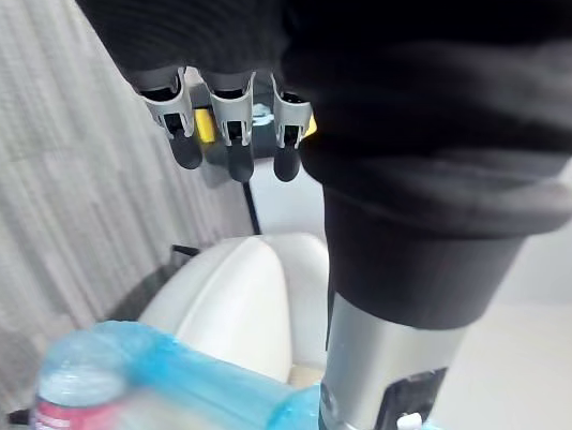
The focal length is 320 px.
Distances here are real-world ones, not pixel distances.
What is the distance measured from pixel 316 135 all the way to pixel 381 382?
0.188ft

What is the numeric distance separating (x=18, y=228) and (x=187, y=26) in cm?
73.7

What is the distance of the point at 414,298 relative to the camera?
0.062 meters

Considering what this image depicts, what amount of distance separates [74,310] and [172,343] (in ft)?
2.090

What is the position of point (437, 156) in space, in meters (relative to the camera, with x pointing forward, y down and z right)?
(0.052, -0.010, 0.025)

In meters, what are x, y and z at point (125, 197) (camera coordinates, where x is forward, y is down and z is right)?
(0.871, -0.044, -0.417)

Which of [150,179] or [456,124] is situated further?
[150,179]

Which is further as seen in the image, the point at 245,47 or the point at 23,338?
the point at 23,338

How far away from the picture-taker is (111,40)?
81 millimetres

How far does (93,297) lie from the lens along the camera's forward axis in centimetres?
76.7

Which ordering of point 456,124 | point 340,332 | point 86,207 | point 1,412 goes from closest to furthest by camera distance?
point 456,124 < point 340,332 < point 1,412 < point 86,207

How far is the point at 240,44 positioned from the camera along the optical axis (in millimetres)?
78

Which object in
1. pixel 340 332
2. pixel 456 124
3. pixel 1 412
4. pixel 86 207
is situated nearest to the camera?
pixel 456 124

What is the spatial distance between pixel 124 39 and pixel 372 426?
0.113 meters

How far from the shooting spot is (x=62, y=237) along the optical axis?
0.709m

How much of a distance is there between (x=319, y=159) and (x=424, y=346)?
46 millimetres

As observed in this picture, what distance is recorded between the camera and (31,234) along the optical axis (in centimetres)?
65.2

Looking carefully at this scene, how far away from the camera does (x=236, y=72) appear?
90mm

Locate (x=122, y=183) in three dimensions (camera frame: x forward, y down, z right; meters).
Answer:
(0.867, -0.080, -0.423)

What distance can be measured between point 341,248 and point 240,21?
0.054 m

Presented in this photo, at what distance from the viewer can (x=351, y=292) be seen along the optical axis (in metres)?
0.070

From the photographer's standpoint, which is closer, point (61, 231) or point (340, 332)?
point (340, 332)

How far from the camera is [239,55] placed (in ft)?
0.268
